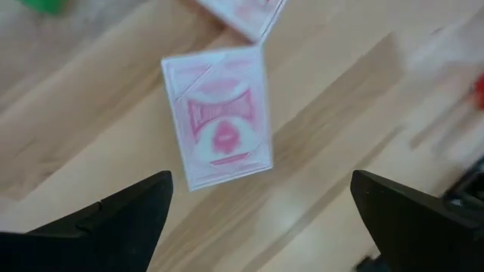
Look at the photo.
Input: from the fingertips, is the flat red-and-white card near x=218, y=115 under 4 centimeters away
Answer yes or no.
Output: no
